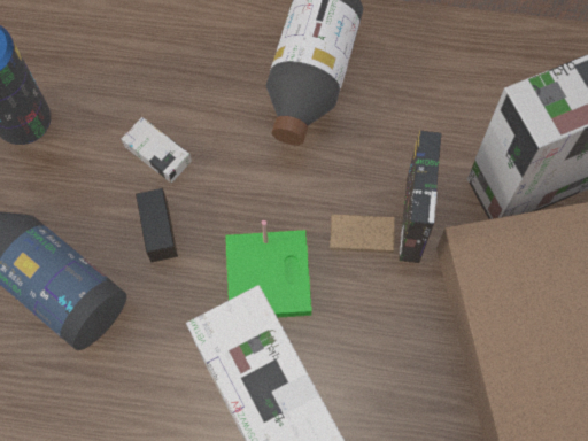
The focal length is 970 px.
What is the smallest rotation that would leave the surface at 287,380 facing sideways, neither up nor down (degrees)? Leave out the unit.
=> 90
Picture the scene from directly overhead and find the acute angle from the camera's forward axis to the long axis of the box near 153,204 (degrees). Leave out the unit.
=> 12
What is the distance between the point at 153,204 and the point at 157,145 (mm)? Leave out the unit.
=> 63
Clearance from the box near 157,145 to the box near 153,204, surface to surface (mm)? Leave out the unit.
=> 16
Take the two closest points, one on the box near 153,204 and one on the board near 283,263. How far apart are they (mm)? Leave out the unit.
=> 43
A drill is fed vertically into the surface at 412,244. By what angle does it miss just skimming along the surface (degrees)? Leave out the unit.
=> 0
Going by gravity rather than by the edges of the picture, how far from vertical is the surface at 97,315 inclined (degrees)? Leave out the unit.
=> 1
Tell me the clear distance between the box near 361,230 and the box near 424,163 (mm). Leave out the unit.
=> 5
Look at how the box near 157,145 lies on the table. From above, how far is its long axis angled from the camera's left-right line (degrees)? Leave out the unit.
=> 39
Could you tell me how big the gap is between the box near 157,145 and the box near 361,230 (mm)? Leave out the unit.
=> 138
